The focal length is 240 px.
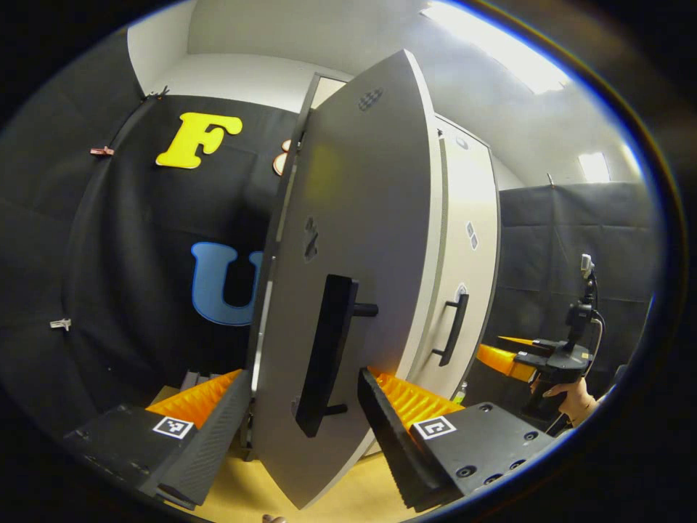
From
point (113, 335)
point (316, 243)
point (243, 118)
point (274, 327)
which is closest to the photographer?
point (316, 243)

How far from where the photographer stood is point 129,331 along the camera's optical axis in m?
0.555

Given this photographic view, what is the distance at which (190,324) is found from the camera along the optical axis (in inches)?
27.86

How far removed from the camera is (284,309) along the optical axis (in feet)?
0.989

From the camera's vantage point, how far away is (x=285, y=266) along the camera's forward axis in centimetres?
32.1

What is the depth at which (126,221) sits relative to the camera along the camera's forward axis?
554 millimetres

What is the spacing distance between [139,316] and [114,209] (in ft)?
1.618

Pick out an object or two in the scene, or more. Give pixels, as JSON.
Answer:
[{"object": "square black-and-white marker", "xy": [173, 427]}]

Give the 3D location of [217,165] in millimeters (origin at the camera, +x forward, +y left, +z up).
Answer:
(752, 508, 451)

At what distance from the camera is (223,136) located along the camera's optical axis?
0.753 meters

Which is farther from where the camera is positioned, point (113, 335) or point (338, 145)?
point (113, 335)

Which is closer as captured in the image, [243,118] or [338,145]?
[338,145]

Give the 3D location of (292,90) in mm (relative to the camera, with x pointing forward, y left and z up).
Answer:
(927, 247, 1085)

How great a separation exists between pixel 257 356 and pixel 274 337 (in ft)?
0.242

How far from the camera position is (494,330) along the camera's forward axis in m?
1.150

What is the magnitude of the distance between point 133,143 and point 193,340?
0.998m

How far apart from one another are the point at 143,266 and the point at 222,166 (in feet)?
1.817

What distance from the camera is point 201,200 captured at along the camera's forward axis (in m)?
0.728
